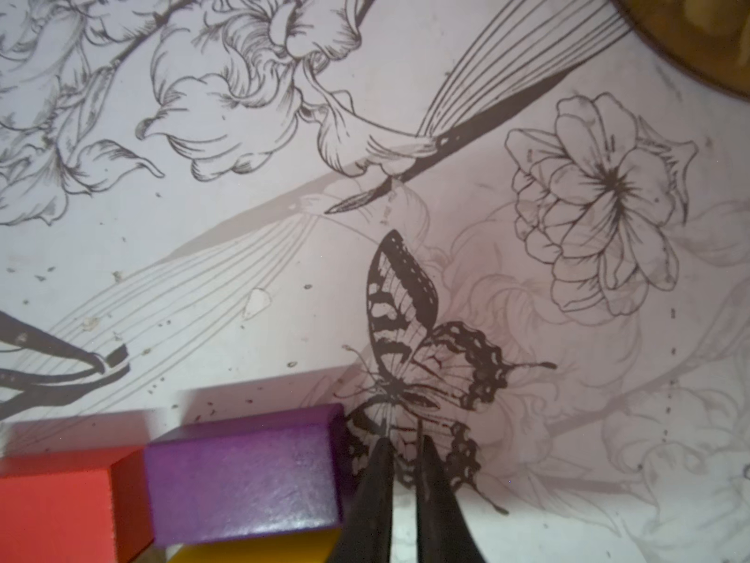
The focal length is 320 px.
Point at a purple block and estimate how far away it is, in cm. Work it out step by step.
Pixel: (243, 467)
Opposite edges: (147, 489), (335, 465)
Size in the image = sqrt((335 - 147)^2 + (489 - 465)^2) = 190 px
True size: about 5.8 cm
Depth = focal length * true size / size in the image = 320 * 5.8 / 190 = 9.8 cm
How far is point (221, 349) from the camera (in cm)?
10.9
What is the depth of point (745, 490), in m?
0.094
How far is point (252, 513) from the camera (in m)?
0.092
